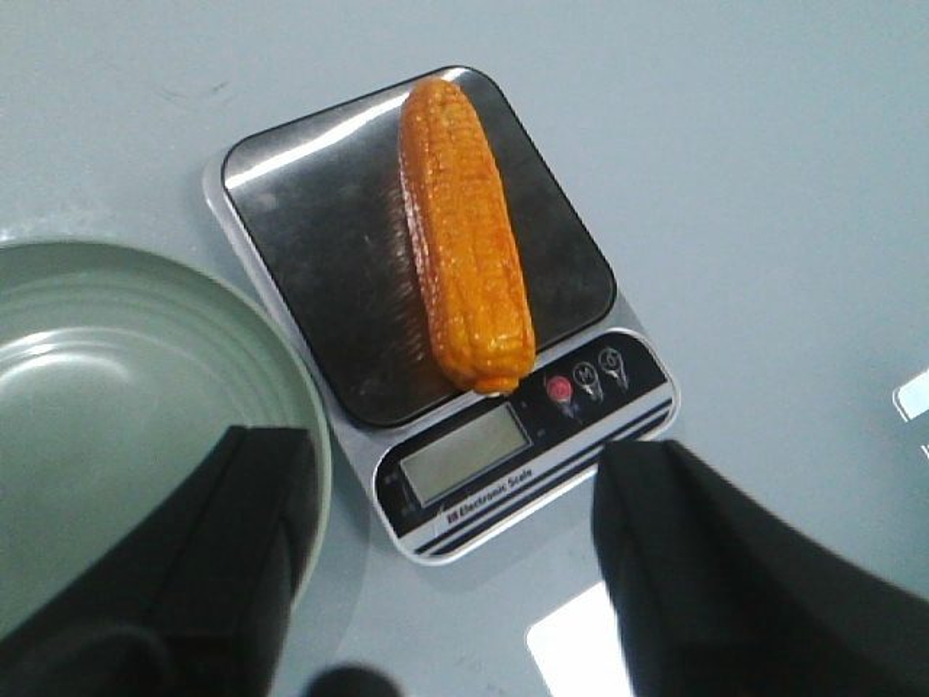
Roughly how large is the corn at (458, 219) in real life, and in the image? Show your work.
Real span ≈ 13.0 cm
Endpoints: (431, 79), (492, 393)
Apparent span = sqrt((492 - 431)^2 + (393 - 79)^2) = 320 px
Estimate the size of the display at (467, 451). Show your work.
Real span ≈ 5.1 cm
Endpoints: (411, 483), (517, 423)
Apparent span = sqrt((517 - 411)^2 + (483 - 423)^2) = 122 px
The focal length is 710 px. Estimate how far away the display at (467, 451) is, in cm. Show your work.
Distance = focal length * real span / apparent span = 710 * 5.1 / 122 = 29.7 cm
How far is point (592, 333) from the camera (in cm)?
32.4
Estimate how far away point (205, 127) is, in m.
0.342
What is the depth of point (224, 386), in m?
0.296
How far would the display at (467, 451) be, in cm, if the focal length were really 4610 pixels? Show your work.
Distance = focal length * real span / apparent span = 4610 * 5.1 / 122 = 192.7 cm
